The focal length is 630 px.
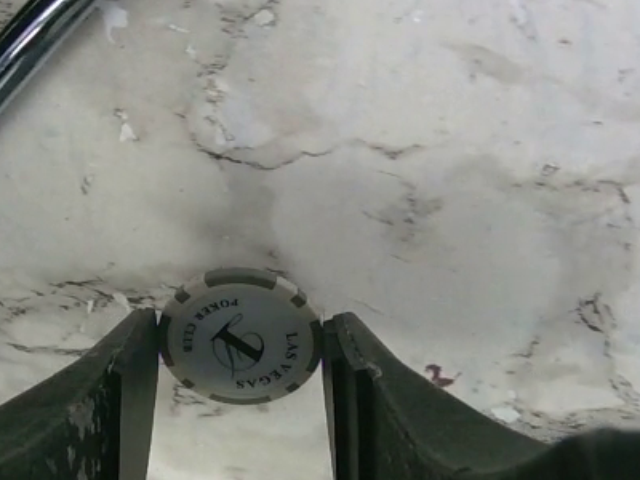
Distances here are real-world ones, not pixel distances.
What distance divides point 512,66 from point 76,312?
13.3cm

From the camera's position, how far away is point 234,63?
0.148 m

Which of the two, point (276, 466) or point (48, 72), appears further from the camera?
point (276, 466)

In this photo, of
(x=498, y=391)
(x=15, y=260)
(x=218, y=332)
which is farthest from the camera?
(x=498, y=391)

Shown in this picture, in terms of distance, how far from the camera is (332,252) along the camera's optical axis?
170 mm

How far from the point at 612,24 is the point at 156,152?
111mm

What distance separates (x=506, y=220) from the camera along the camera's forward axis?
0.546ft

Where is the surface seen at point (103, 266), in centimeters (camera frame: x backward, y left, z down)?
(-17.0, 6.0, 0.7)

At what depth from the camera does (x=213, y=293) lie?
0.139 m

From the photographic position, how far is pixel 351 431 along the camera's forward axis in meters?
0.112

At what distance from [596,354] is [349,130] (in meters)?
0.099

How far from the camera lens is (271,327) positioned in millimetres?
145

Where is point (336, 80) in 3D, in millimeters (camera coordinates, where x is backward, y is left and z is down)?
(-150, -4, -38)

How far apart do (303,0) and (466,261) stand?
0.260 feet

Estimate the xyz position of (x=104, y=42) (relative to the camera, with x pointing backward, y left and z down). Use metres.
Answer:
(-0.145, 0.051, -0.046)

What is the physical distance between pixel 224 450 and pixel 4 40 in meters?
0.136

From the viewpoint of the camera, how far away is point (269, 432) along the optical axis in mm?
197

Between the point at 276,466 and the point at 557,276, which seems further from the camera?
the point at 276,466

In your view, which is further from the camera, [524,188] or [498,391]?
[498,391]

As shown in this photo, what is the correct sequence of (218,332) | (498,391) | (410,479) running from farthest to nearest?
1. (498,391)
2. (218,332)
3. (410,479)

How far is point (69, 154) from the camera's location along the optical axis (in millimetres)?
156

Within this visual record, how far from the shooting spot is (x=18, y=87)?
14.4cm

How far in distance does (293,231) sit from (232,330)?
0.035m
